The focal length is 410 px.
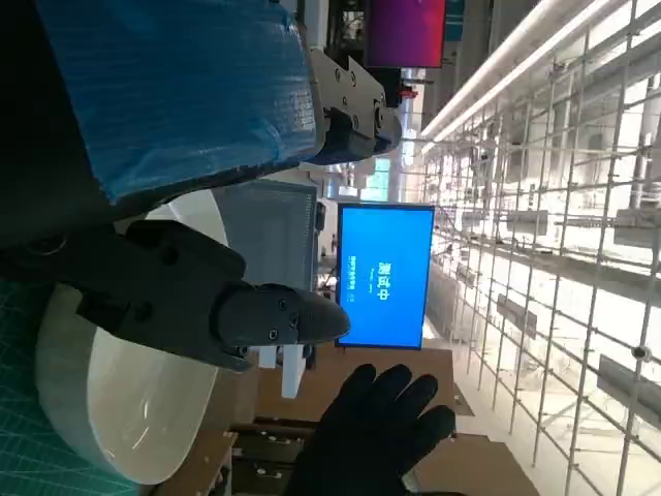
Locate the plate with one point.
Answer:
(124, 403)

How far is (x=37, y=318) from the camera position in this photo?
0.23 m
